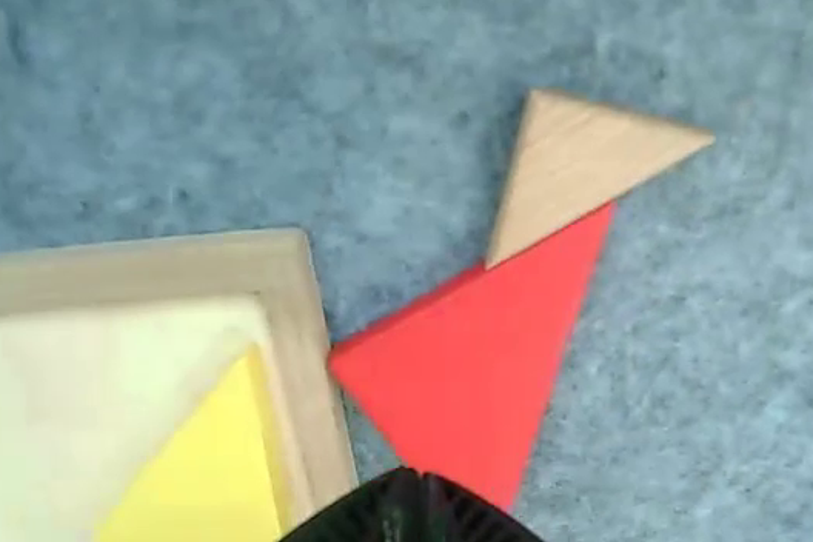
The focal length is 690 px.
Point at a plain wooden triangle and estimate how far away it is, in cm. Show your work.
Location: (582, 160)
Opposite edges: (538, 89), (602, 205)
Span in the image = sqrt((602 - 538)^2 + (205 - 89)^2) = 132 px
Physical span ≈ 2.5 cm
Depth = focal length * physical span / span in the image = 690 * 2.5 / 132 = 13.1 cm
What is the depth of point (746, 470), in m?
0.173
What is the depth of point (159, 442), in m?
0.169
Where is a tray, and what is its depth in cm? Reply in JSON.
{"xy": [302, 304], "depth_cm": 14.4}
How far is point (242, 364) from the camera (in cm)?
15.0
